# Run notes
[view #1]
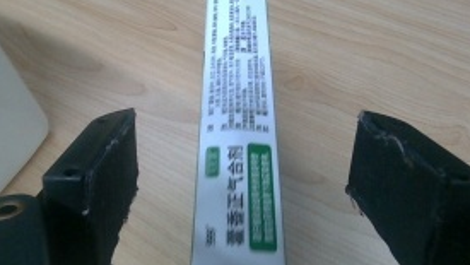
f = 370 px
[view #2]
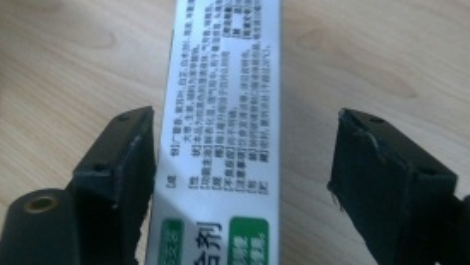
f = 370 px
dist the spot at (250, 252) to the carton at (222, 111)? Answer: 3.0 cm
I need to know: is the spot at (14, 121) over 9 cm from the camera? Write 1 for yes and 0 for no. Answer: 1
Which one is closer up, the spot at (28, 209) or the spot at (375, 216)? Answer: the spot at (28, 209)
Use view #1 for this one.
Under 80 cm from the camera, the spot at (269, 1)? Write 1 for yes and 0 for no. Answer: 1
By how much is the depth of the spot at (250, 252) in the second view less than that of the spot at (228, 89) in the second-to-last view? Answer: 6.5 cm
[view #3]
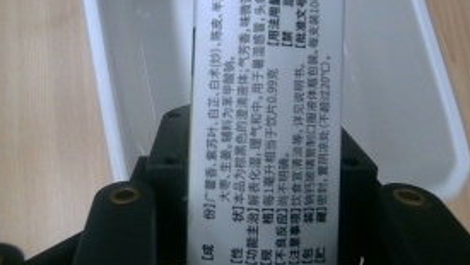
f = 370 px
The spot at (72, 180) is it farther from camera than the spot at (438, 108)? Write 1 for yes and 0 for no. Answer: 1
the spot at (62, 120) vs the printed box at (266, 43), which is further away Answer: the spot at (62, 120)
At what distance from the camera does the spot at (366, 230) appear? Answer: 8.1 cm
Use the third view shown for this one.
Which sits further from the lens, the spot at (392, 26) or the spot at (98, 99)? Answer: the spot at (98, 99)
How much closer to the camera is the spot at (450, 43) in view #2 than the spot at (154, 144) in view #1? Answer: 3.7 cm
